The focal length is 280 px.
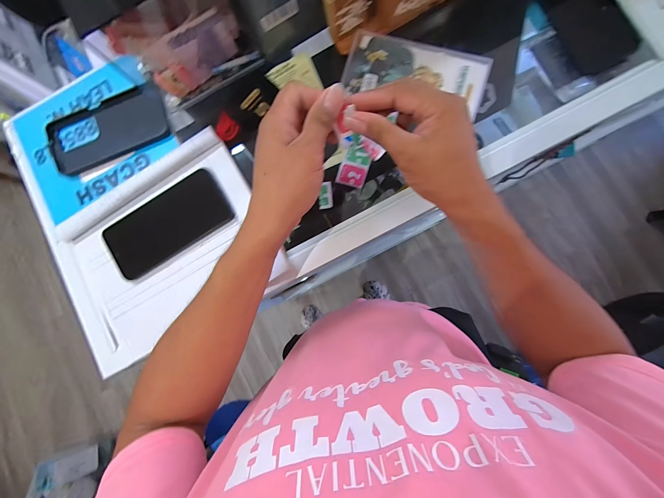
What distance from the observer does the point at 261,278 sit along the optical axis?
0.288m

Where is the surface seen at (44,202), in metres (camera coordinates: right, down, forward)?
(-0.408, -0.065, 0.404)

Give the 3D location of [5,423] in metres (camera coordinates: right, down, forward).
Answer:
(-1.658, 0.885, 1.444)

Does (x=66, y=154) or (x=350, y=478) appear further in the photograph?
(x=66, y=154)

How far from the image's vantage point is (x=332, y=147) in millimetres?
369

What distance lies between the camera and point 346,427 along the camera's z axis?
0.661 ft

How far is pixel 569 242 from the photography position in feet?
4.394

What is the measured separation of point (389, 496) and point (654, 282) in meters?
1.750

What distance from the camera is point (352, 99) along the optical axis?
10.05 inches

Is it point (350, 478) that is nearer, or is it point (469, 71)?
point (350, 478)

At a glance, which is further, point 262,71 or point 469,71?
point 262,71

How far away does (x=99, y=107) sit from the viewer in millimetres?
406

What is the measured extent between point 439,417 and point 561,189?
1514 millimetres

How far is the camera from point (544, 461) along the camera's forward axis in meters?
0.161

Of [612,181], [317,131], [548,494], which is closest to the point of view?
[548,494]

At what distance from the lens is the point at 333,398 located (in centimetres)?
23.0

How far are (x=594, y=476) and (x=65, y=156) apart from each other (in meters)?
0.631

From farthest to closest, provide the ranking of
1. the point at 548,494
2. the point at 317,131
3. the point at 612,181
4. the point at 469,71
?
the point at 612,181, the point at 469,71, the point at 317,131, the point at 548,494

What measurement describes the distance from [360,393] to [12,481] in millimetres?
2140

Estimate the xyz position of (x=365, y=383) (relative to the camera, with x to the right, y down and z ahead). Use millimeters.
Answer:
(28, 114, 242)

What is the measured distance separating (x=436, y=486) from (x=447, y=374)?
0.083 metres

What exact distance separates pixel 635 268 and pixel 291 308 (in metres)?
1.566

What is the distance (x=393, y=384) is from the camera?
22.8cm
